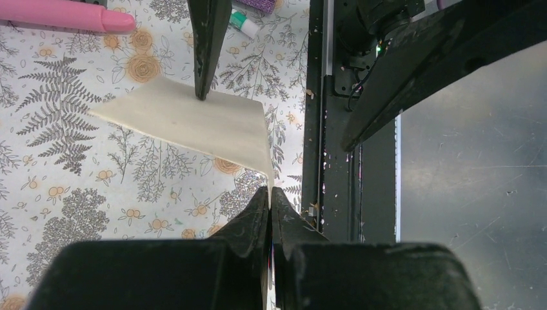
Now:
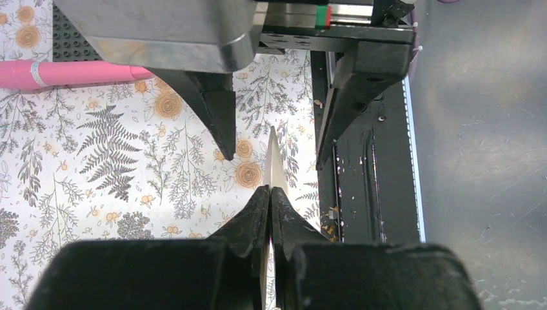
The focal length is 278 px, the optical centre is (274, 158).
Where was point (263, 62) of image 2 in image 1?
[258, 39]
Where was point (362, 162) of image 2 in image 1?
[348, 160]
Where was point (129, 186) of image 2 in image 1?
[83, 157]
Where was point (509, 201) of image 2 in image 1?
[476, 212]
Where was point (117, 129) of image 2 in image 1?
[75, 87]
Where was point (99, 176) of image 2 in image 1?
[45, 141]
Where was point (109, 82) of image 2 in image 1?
[70, 29]
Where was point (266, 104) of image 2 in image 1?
[256, 86]
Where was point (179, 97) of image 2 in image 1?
[157, 62]
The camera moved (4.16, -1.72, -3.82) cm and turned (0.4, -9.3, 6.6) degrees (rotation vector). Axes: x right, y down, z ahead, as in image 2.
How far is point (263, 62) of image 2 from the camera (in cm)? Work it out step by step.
Match in image 1: (258, 39)
Lens distortion: small
Without the rotation = (258, 39) rotated by (-0.4, 9.3, -6.6) degrees = (290, 41)
Parallax in x = 290 - 263 = 27 px
Pixels from centre = 290 - 274 = 16 px
Depth = (focal length × move right - pixels from centre × move ahead) / parallax = (278 × 4.16 - 16 × (-3.82)) / 27 = (1156.48 - (-61.12)) / 27 = 1217.6 / 27 = 45.1 cm
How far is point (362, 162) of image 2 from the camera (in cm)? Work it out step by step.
Match in image 1: (348, 160)
Lens distortion: small
Without the rotation = (348, 160) rotated by (-0.4, 9.3, -6.6) degrees = (399, 150)
Parallax in x = 399 - 362 = 37 px
Pixels from centre = 399 - 274 = 125 px
Depth = (focal length × move right - pixels from centre × move ahead) / parallax = (278 × 4.16 - 125 × (-3.82)) / 37 = (1156.48 - (-477.5)) / 37 = 1633.98 / 37 = 44.2 cm
